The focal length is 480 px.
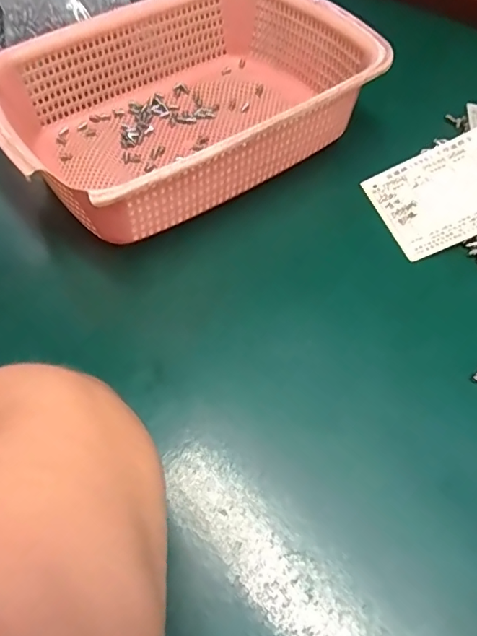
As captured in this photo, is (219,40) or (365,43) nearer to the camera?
(365,43)

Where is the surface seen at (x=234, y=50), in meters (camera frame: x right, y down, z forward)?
(-0.005, -0.274, 0.503)

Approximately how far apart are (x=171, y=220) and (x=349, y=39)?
0.704 feet

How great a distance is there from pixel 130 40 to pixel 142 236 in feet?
0.703

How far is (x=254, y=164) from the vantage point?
0.369 m

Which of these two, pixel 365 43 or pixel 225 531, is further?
pixel 365 43

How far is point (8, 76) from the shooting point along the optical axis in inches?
15.66

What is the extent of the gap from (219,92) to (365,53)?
0.483 feet

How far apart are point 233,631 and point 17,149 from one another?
1.038 ft

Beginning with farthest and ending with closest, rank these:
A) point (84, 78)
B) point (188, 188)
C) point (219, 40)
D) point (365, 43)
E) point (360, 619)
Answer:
point (219, 40) > point (84, 78) > point (365, 43) > point (188, 188) > point (360, 619)

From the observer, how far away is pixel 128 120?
1.489 ft

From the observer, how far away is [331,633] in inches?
8.99

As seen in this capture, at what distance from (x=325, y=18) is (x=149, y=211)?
24.4 centimetres

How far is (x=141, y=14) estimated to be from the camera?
1.441 feet

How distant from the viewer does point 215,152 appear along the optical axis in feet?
1.049

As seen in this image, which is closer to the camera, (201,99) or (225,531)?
(225,531)

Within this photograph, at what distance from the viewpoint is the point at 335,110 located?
382mm

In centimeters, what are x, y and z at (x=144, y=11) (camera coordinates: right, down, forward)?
(-8.5, -27.6, 43.9)

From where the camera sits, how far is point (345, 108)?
39.3 centimetres

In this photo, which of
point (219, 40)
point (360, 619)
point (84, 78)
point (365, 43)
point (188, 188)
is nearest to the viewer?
point (360, 619)

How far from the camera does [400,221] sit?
1.242ft

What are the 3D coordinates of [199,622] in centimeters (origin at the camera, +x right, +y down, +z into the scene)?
(-1.9, 14.8, 23.0)

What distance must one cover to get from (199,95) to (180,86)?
2.1 cm
